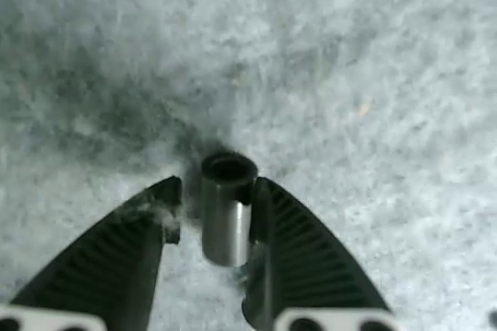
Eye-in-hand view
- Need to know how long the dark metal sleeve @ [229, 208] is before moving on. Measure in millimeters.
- Roughly 34 millimeters at its longest.
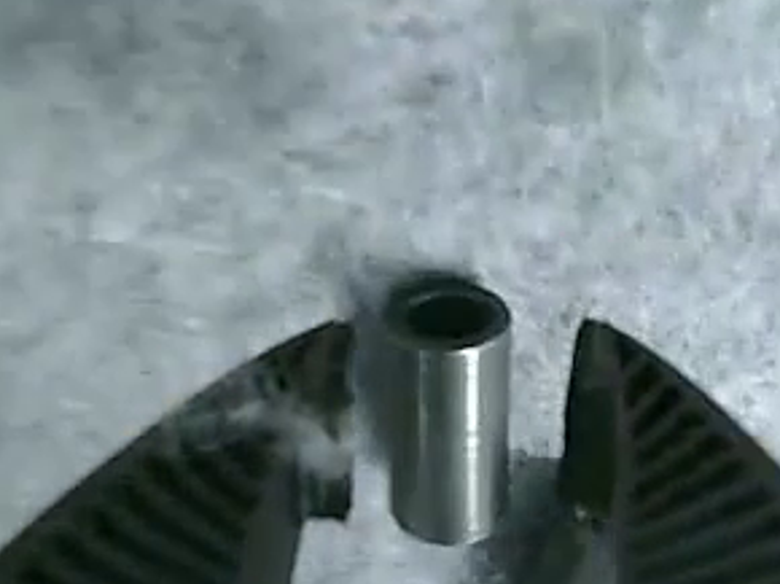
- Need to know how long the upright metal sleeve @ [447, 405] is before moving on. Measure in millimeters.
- Roughly 39 millimeters at its longest.
